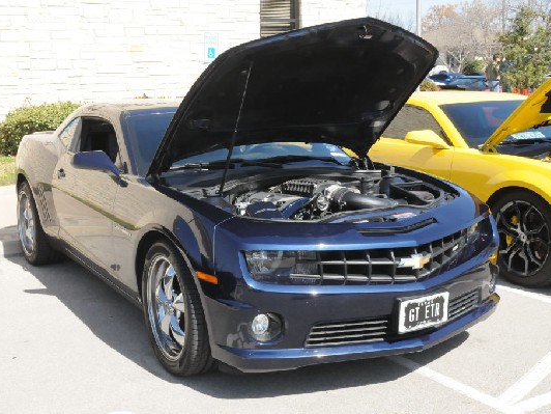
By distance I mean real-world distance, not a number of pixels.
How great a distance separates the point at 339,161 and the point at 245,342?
2.13 metres

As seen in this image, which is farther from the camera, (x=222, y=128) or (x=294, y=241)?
(x=222, y=128)

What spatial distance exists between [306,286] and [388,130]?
4.09m

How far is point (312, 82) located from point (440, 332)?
178 centimetres

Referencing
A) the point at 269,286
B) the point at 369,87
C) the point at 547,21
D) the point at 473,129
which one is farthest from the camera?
the point at 547,21

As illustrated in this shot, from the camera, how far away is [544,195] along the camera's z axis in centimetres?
509

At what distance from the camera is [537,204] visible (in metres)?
5.18

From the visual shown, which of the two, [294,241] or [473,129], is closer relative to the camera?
[294,241]

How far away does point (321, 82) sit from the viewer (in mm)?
4538

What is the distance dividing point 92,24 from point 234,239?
11062 millimetres

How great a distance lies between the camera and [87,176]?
4858 millimetres

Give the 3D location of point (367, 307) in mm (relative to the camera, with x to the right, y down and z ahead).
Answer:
(440, 482, 3372)

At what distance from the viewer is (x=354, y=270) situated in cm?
343

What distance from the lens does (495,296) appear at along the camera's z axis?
13.7 feet

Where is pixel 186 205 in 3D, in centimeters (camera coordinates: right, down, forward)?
(-47, -1, 371)

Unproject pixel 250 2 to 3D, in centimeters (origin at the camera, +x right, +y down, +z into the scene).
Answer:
(-55, -440, 1512)

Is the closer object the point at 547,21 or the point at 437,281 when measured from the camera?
the point at 437,281

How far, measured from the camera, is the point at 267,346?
335cm

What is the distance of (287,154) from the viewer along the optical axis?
4966 mm

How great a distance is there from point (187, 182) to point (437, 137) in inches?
107

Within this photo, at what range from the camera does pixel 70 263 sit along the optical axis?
6181mm

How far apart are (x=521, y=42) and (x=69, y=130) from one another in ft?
56.5

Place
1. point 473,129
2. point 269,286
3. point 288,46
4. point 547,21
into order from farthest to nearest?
1. point 547,21
2. point 473,129
3. point 288,46
4. point 269,286
